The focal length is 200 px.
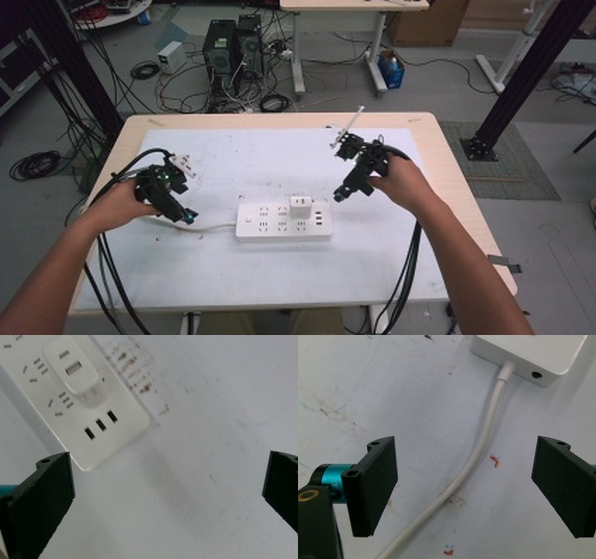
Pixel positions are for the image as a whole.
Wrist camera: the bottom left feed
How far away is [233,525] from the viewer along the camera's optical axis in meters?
0.236

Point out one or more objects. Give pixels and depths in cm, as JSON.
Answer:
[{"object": "charger", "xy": [73, 370], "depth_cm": 18.8}]

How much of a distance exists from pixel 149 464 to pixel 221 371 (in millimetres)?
137

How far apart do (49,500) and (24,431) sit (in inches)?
7.14

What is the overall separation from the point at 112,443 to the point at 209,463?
0.113 meters

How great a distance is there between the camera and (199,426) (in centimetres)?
23.5

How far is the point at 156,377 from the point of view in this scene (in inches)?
9.15

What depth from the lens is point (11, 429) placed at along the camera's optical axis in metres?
0.223

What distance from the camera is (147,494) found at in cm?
23.1

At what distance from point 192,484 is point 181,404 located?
0.305ft

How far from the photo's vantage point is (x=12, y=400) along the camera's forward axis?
22.3 centimetres

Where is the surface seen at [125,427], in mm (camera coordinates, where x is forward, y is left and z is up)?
(201, 24, 20)

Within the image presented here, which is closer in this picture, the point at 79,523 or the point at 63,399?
the point at 63,399

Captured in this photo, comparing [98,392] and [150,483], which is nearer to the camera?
[98,392]

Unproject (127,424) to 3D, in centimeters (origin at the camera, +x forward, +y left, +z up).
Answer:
(20.1, 2.2, 2.3)

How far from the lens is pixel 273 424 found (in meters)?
0.239

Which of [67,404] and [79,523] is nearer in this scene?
[67,404]

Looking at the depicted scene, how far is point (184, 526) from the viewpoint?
0.233 metres
